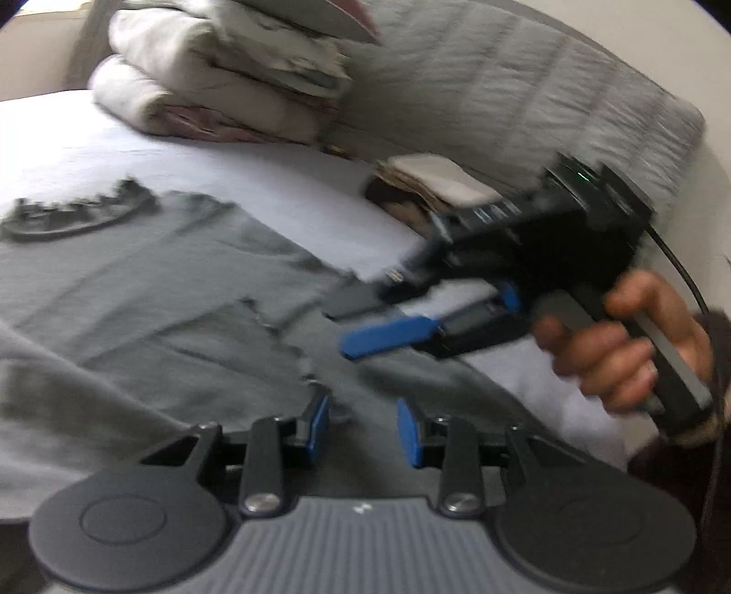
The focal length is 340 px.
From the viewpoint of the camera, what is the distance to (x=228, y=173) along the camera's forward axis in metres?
0.414

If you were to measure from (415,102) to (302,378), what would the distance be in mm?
801

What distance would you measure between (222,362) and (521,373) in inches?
10.02

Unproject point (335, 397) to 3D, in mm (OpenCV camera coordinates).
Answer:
(-15, 42, 184)

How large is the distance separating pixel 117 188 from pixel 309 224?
21.6 cm

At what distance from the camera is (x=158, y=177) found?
328 millimetres

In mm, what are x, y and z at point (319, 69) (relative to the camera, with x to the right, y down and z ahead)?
(-94, -548, 591)

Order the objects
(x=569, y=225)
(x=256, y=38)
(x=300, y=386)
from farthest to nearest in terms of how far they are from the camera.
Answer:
(x=256, y=38), (x=300, y=386), (x=569, y=225)

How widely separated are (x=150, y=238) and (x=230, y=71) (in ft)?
1.595

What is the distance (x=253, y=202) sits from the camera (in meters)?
0.362

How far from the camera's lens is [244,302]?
0.214m

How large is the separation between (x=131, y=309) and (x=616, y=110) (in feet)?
3.055

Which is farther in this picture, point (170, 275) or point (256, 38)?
point (256, 38)

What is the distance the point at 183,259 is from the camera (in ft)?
0.734

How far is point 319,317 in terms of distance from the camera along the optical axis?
9.29 inches

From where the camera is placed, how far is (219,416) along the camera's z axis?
14.4cm

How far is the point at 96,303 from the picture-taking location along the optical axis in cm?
15.7

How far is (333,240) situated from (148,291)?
0.216 meters

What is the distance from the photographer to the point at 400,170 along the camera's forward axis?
0.501 metres

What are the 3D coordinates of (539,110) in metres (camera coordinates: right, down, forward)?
(0.404, -0.482, 0.592)

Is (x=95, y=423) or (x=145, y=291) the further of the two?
(x=145, y=291)

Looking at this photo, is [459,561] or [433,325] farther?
[433,325]

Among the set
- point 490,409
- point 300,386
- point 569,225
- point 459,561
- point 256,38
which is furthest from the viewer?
point 256,38
